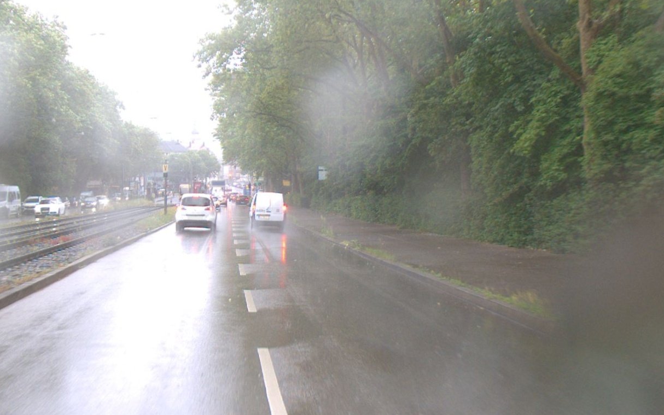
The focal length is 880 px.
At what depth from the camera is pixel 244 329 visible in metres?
10.5

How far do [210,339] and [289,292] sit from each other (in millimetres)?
5414

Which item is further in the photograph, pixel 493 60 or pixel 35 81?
pixel 35 81

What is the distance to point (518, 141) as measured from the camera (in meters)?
22.4

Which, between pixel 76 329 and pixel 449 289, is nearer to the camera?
pixel 76 329

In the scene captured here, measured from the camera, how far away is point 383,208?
47.4m

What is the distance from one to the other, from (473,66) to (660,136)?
7.33 metres

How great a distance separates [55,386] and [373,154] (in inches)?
1367

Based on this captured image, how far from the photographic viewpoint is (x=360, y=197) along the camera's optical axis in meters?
54.4

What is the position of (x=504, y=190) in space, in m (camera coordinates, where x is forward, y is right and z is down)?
(26.27, 5.02, -0.47)

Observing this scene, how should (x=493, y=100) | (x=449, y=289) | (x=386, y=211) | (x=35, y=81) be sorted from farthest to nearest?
(x=35, y=81) → (x=386, y=211) → (x=493, y=100) → (x=449, y=289)

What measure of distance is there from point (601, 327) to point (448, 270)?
784 centimetres

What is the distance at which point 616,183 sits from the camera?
18845 millimetres

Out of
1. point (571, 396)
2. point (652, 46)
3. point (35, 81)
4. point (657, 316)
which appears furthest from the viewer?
point (35, 81)

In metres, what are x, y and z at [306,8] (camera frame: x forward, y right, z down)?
(35.21, -1.02, -7.57)

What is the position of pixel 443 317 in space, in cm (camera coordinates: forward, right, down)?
(1233, 154, 144)

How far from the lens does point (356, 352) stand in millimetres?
9043

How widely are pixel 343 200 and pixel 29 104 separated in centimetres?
3028

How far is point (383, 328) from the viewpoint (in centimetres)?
1067

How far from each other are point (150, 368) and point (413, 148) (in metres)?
31.3

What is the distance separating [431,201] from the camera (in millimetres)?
36137

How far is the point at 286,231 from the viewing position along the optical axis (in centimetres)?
4256

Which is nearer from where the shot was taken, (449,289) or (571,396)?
(571,396)
